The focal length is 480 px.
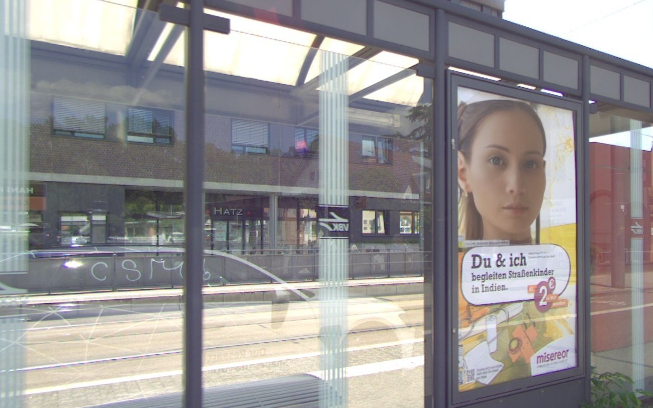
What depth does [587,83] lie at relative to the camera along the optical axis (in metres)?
3.49

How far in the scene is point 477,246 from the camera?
2.88 meters

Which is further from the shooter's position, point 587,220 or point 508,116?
point 587,220

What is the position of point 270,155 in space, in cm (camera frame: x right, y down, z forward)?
(-288, -235, 2472)

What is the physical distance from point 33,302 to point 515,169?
9537 millimetres

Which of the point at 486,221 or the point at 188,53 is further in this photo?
the point at 486,221

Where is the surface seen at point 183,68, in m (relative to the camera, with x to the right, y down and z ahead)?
(-0.58, -0.53, 1.98)

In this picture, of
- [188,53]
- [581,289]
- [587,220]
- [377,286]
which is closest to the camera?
[188,53]

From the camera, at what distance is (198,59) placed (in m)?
2.20

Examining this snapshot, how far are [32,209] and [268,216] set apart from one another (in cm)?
1899

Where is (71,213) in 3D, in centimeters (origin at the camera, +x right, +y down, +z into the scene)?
(-1088, 41, 2043)

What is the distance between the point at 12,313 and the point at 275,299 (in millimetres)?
5394

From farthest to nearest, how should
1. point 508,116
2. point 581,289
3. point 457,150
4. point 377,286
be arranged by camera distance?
point 377,286 → point 581,289 → point 508,116 → point 457,150

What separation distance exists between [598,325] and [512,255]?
1287mm

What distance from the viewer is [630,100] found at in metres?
3.83

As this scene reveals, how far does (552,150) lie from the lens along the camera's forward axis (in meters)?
3.29

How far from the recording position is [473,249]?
9.38ft

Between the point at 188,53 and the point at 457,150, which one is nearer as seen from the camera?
the point at 188,53

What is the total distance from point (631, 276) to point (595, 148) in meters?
1.01

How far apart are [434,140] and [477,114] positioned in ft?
1.17

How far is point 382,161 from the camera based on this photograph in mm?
28007

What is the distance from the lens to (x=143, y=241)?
2346 centimetres

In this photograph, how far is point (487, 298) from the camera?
2.90 m
